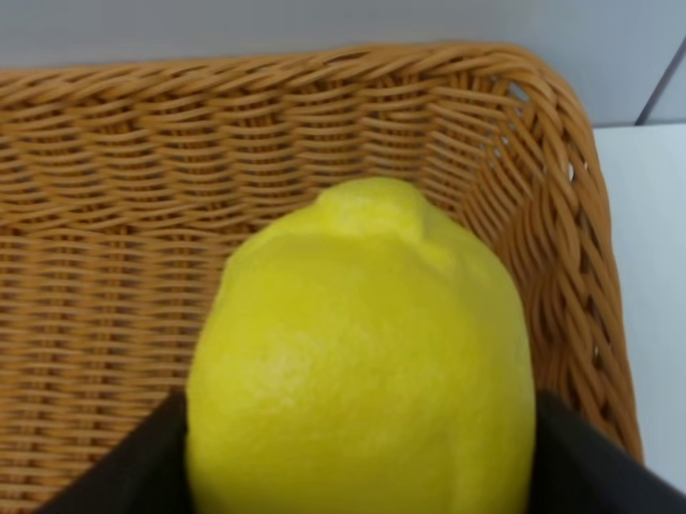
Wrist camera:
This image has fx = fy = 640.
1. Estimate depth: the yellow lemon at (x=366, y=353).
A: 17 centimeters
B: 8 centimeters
B
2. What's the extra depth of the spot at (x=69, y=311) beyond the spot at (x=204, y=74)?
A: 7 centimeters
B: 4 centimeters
B
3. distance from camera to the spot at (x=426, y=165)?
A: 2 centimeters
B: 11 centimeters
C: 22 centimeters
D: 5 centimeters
C
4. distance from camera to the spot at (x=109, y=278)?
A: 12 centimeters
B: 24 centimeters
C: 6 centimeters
B
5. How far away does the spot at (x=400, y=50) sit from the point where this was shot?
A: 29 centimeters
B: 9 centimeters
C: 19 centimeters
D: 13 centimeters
C
